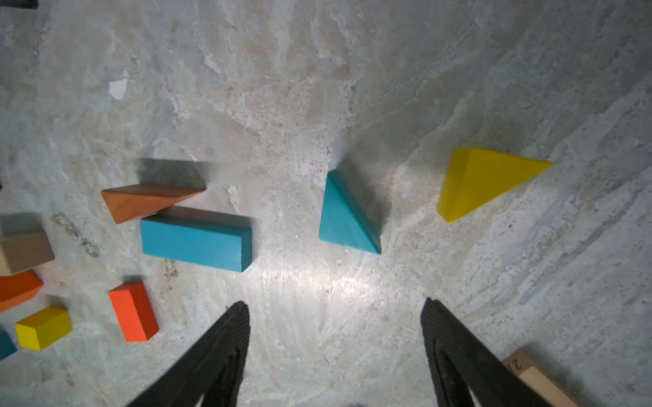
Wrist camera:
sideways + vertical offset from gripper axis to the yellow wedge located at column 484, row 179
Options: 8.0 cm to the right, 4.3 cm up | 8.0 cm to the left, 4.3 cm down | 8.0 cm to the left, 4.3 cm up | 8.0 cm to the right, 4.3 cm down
8.0 cm to the right, 4.3 cm up
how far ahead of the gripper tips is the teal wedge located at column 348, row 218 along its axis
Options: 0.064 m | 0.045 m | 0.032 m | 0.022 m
0.064 m
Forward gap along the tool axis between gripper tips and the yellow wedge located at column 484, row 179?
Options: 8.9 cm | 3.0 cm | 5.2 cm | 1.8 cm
5.2 cm
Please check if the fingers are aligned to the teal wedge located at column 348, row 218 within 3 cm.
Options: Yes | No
Yes
